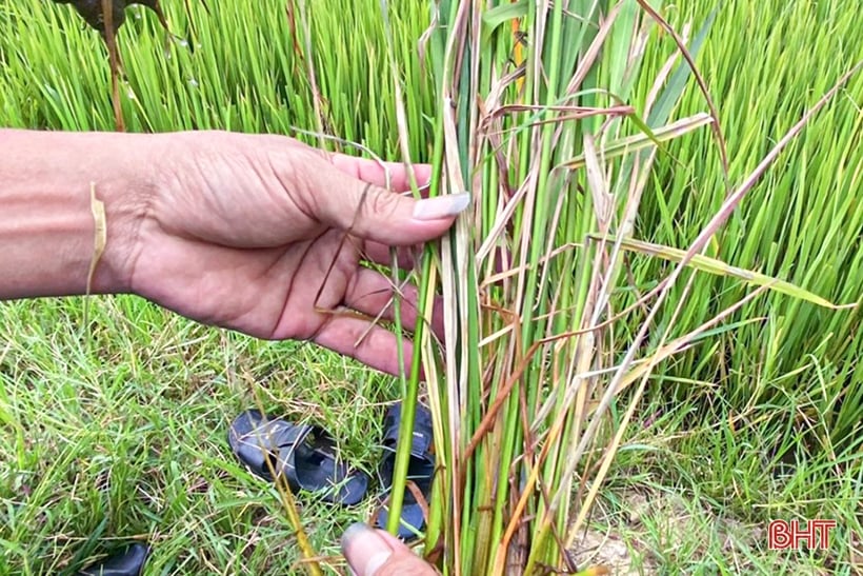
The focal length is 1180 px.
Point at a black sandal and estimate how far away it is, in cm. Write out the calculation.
Pixel: (295, 457)
Opposite edges: (231, 424), (365, 492)
Apparent size = sqrt((365 - 231)^2 + (492 - 424)^2) = 150 px
Physical size: about 24.5 cm
Depth = focal length * physical size / apparent size = 1180 * 24.5 / 150 = 192.7 cm
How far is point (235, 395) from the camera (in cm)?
201.9
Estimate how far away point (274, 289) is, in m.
1.796
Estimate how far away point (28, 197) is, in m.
1.609
